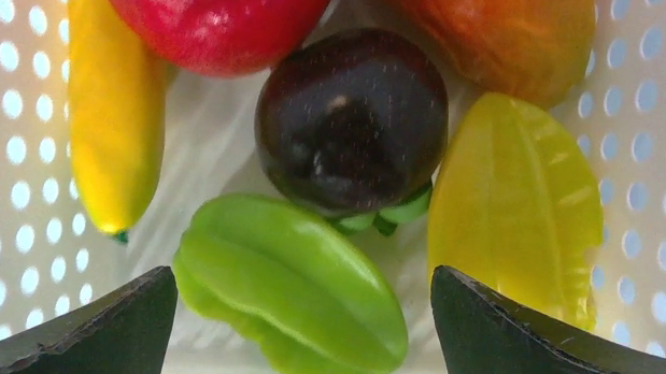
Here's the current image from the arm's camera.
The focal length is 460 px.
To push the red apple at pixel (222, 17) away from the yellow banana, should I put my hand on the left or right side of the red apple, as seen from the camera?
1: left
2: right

1

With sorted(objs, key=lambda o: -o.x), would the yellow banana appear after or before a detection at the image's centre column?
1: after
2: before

1

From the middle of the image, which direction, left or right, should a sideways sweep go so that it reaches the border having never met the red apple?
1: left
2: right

2

